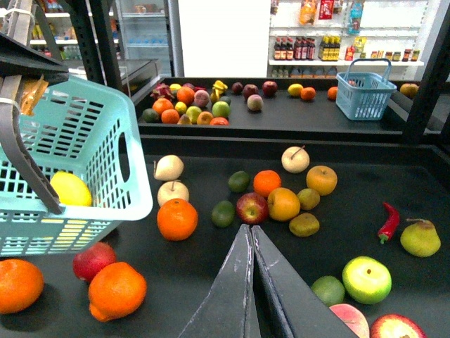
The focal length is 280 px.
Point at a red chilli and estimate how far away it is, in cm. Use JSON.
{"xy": [387, 232], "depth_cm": 64.1}
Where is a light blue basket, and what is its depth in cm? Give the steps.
Pixel: (364, 93)
Opposite edges: (338, 89), (396, 89)
Size in the image = 396 - 338 = 58 px
Actual size ~ 24.8 cm
Distance from the camera = focal length * actual size / size in the image = 280 * 24.8 / 58 = 119.7 cm
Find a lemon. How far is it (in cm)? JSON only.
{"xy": [72, 190], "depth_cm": 50.4}
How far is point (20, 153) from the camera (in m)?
0.24
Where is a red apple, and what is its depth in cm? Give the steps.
Pixel: (252, 207)
Opposite edges: (241, 197), (264, 220)
Size in the image = sqrt((264 - 241)**2 + (220 - 197)**2) = 33 px
Actual size ~ 8.1 cm
Distance from the camera = focal length * actual size / size in the image = 280 * 8.1 / 33 = 68.7 cm
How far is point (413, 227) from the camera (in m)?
0.60
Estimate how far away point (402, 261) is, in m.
0.61
